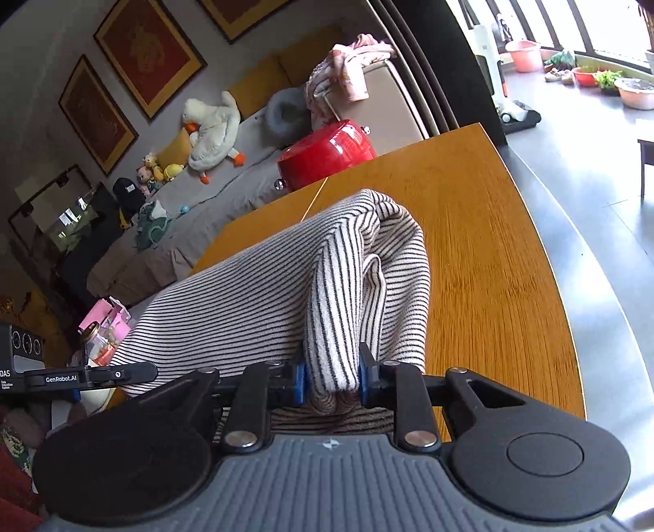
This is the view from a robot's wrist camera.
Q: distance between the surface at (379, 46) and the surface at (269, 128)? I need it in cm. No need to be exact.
80

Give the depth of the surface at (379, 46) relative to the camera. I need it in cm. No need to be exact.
82

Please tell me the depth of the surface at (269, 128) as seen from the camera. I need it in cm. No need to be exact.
145

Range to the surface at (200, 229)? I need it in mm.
1359

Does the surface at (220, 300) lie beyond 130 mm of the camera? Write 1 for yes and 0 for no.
1

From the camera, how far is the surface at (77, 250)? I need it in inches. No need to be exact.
79

